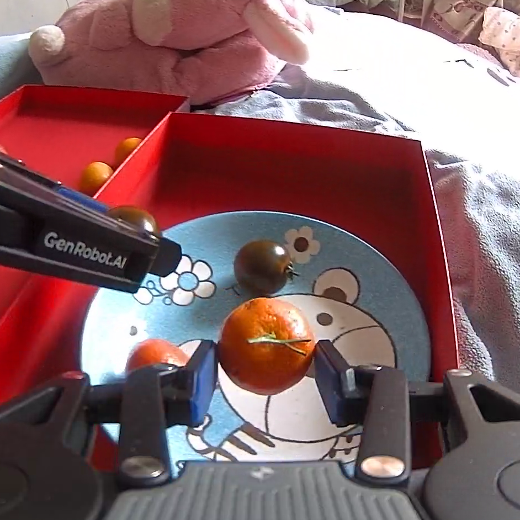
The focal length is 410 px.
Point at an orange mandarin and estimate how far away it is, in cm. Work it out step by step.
Position in the image: (267, 346)
Edges: (257, 393), (275, 298)
Span in pixels = sqrt((275 - 257)^2 + (393 - 298)^2) = 97 px
Physical span ≈ 3.4 cm
Distance = focal length * physical span / span in pixels = 410 * 3.4 / 97 = 14.4 cm
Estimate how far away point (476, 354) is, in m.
0.242
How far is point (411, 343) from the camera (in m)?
0.226
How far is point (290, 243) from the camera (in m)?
0.299
